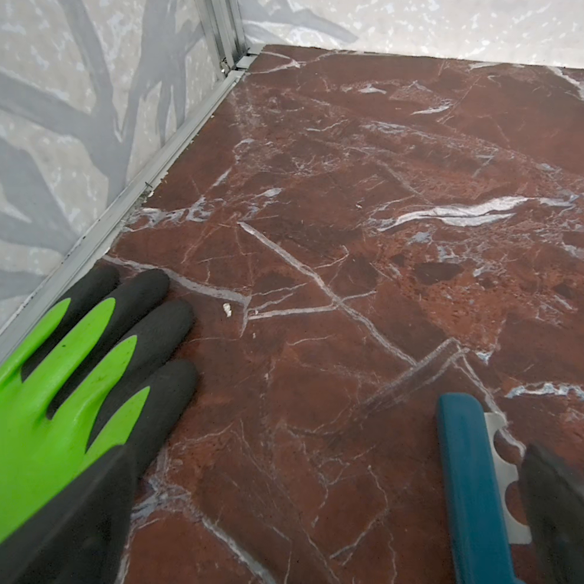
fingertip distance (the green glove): 139 mm
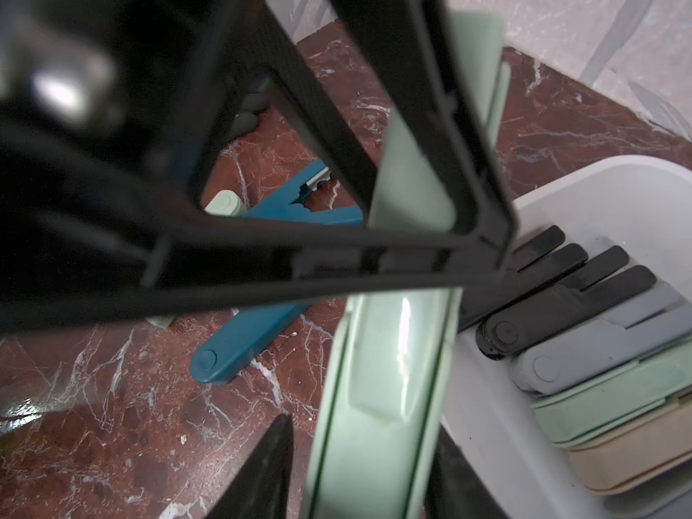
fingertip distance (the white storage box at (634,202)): 285 mm
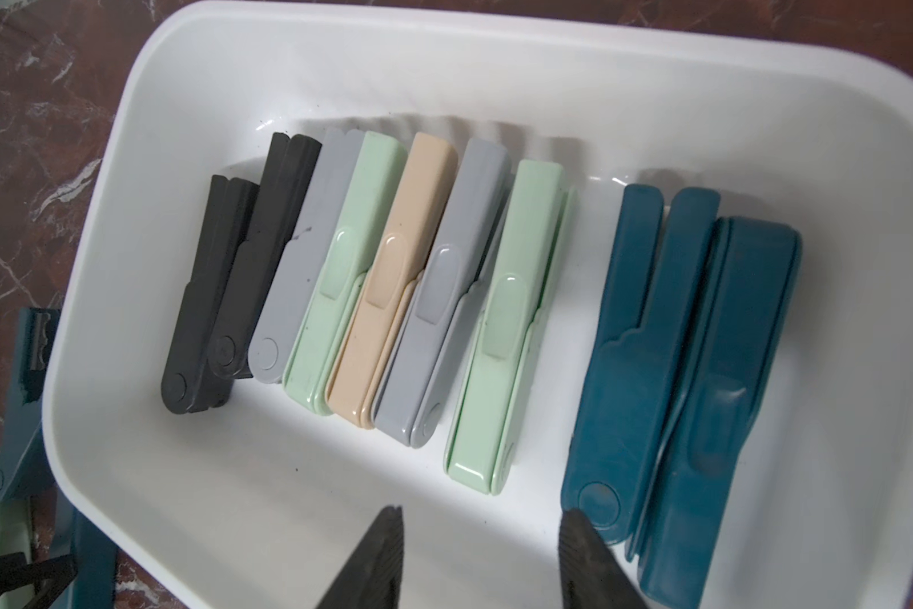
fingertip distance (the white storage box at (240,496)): 190 mm
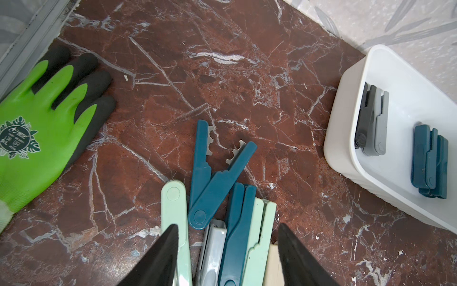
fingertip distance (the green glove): 241 mm
